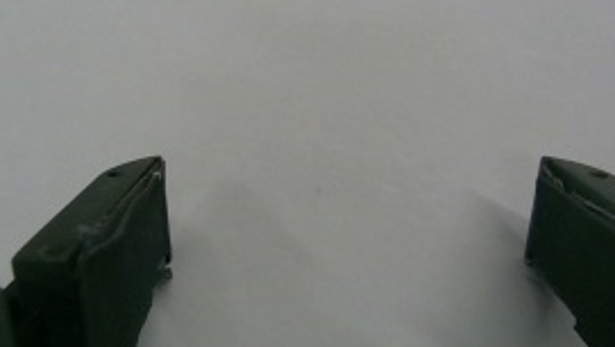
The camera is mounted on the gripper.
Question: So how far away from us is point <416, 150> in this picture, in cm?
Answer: 11.7

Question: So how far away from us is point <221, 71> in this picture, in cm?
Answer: 12.8

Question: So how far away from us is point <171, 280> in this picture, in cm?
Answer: 10.2

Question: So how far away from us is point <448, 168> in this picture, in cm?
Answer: 11.4

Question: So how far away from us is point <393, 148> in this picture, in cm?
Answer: 11.7

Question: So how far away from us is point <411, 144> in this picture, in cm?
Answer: 11.8

